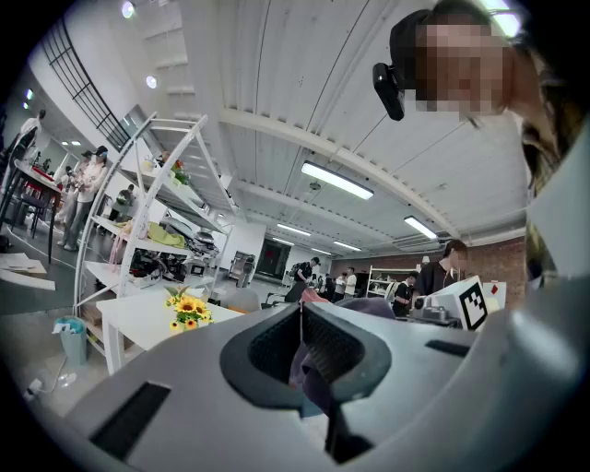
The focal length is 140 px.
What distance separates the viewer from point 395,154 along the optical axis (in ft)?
5.115

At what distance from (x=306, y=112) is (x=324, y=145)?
487 millimetres

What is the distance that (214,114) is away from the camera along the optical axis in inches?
53.57

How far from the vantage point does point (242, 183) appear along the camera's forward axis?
11.008ft

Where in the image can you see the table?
(128, 323)

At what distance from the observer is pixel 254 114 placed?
153.1 centimetres

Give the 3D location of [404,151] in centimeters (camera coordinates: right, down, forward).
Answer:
(144.4, -112.7, 145.4)

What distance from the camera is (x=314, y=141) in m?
1.653

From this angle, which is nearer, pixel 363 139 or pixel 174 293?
pixel 174 293

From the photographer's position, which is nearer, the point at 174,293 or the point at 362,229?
the point at 174,293

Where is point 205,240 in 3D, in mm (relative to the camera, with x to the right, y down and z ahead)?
(-1371, 85, 1842)

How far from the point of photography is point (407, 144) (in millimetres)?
1338

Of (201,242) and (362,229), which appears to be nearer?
(201,242)

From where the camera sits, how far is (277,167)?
2584 mm

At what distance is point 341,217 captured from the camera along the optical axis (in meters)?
3.827

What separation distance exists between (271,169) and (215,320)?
2758mm

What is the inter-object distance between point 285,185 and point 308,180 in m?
0.651

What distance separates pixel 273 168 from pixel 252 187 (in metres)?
1.019
